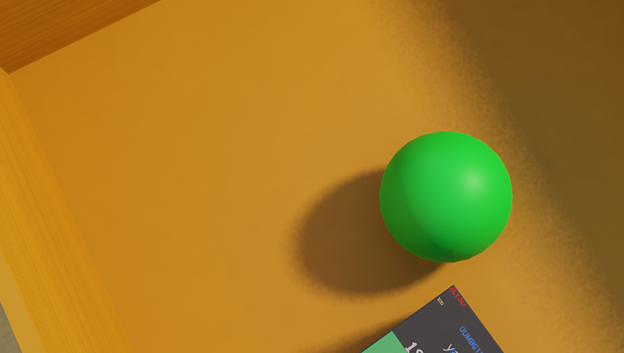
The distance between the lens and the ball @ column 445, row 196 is 50.1 cm.
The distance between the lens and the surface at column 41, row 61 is 59.8 cm.
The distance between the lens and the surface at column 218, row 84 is 58.9 cm.
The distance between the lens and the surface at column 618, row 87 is 57.5 cm.
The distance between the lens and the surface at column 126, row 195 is 57.8 cm.
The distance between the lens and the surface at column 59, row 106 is 59.1 cm.
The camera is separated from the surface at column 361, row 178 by 57.2 cm.
